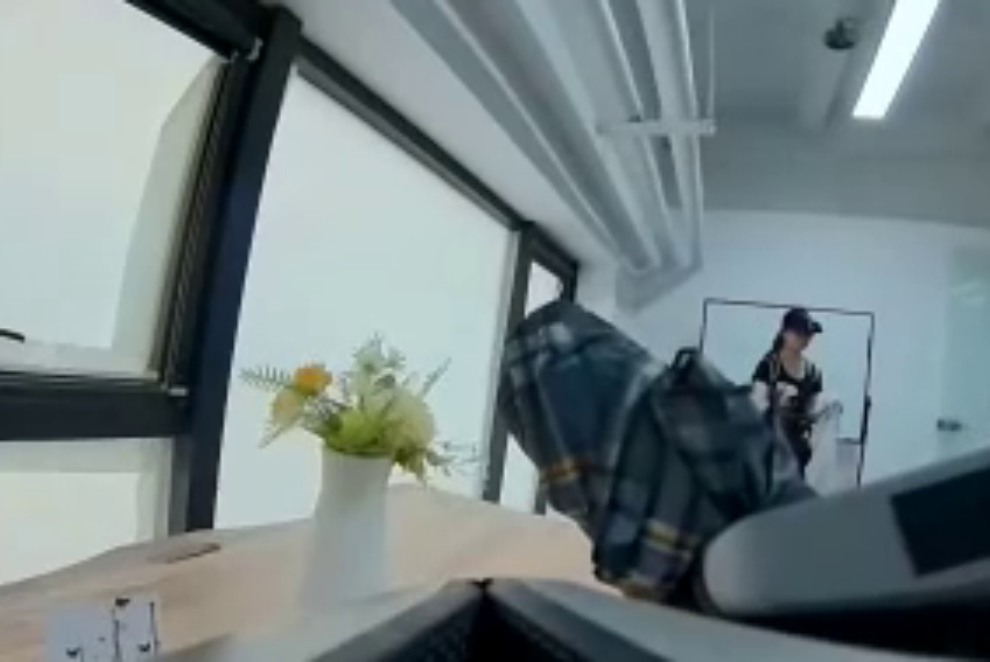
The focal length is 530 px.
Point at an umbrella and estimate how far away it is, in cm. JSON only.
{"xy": [624, 450], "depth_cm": 15.4}
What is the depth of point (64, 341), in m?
0.810
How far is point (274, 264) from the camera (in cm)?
120.0
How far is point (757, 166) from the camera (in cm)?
334.9
